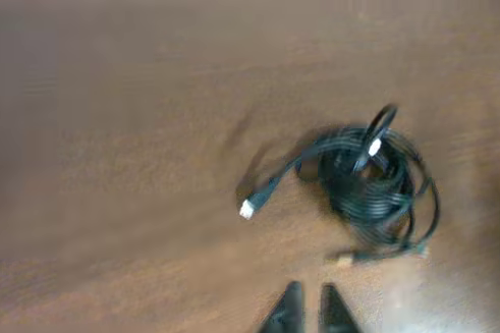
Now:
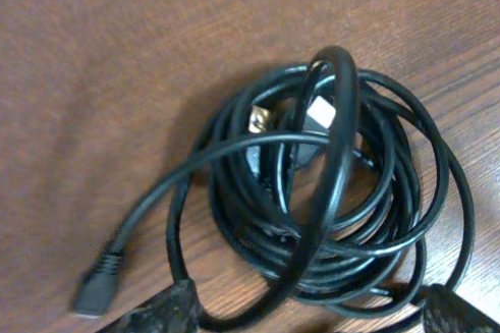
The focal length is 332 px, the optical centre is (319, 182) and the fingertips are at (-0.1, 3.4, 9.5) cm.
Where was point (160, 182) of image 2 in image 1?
[297, 156]
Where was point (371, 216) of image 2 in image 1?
[393, 185]
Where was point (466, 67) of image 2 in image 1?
[439, 146]
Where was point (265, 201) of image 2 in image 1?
[344, 169]
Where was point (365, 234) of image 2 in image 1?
[389, 190]
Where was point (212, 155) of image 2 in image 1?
[325, 145]
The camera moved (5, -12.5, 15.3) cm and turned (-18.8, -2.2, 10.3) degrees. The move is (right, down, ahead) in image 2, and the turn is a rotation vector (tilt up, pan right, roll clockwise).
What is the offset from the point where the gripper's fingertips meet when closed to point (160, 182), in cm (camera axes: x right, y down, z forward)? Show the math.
Match in image 1: (297, 156)
Lens distortion: small
With the camera's turn undone = (297, 156) rotated by (18.8, 2.2, -10.3) degrees = (294, 44)
Parallax in y = 44 − 182 = -138 px
Pixels from centre = 44 − 182 = -138 px
Depth = (focal length × move down − pixels from centre × move ahead) / parallax = (332 × (-12.5) − (-138) × 15.3) / (-138) = (-4150 − (-2111.4)) / (-138) = -2038.6 / (-138) = 14.8 cm
Right of the camera = (x − centre x) × depth / focal length = (160 − 319) × 14.8 / 332 = -7.1 cm
Down from the camera = (y − centre y) × depth / focal length = (182 − 182) × 14.8 / 332 = 0.0 cm
Offset = (right, down, depth) − fingertips = (-7.1, 0.0, 14.8) − (-0.1, 3.4, 9.5) = (-7.0, -3.4, 5.3) cm
Between the fingers? no
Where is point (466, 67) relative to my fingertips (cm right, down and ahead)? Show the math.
Match in image 1: (439, 146)
Lens distortion: small
With the camera's turn undone = (439, 146) rotated by (18.8, 2.2, -10.3) degrees = (448, 0)
Parallax in y = 0 − 67 = -67 px
Pixels from centre = 0 − 182 = -182 px
Depth = (focal length × move down − pixels from centre × move ahead) / parallax = (332 × (-12.5) − (-182) × 15.3) / (-67) = (-4150 − (-2784.6)) / (-67) = -1365.4 / (-67) = 20.4 cm
Right of the camera ≈ 9.2 cm
Down from the camera ≈ -7.1 cm
Offset = (right, down, depth) − fingertips = (9.2, -7.1, 20.4) − (-0.1, 3.4, 9.5) = (9.3, -10.5, 10.9) cm
Between the fingers? no
